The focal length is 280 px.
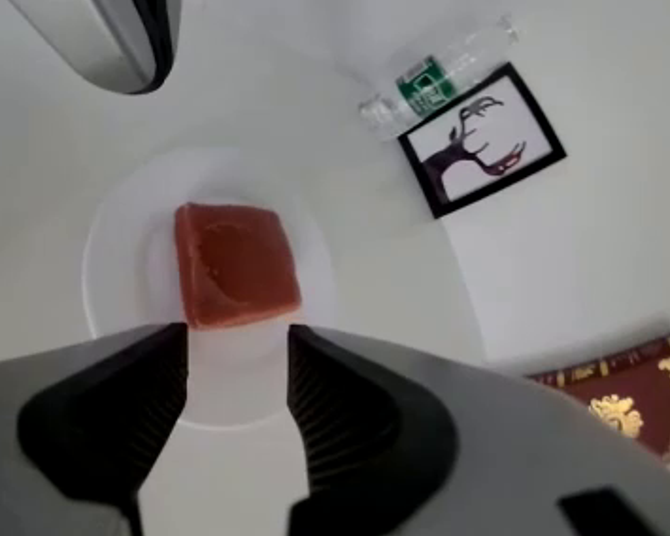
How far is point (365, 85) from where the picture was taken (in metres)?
0.43

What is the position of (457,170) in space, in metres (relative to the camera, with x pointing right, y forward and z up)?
(0.185, 0.412, 0.132)

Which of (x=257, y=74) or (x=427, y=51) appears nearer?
(x=257, y=74)

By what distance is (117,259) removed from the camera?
102 millimetres

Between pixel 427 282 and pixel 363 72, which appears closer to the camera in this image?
pixel 427 282

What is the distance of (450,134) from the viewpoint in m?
0.41

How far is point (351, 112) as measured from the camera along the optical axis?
34.6 centimetres

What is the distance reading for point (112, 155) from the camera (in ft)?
0.35

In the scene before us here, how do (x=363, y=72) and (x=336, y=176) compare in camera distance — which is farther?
(x=363, y=72)

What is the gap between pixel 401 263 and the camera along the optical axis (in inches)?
12.30

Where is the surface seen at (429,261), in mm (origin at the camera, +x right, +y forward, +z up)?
(118, 375, 6)

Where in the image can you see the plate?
(129,263)

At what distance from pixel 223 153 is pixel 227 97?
0.218ft

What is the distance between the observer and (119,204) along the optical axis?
0.343ft

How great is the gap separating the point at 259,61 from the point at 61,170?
0.22m

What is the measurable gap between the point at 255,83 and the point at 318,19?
43.4cm

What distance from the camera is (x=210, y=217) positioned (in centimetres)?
12.4

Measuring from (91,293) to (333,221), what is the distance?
0.600 feet
